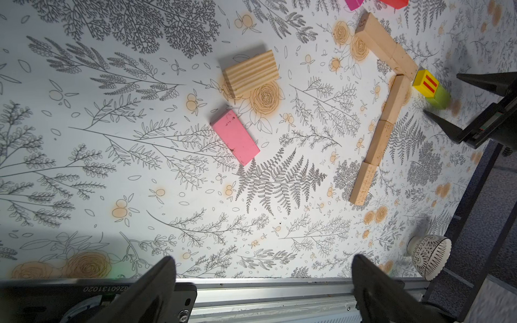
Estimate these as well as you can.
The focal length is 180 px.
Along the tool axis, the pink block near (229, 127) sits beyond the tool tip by 13.6 centimeters.
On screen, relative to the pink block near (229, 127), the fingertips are lower.
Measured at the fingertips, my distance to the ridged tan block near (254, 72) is 17.7 centimeters.
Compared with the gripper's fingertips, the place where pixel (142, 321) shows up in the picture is lower.
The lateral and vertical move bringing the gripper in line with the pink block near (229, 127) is 3.6 centimeters to the left and 2.7 centimeters up.
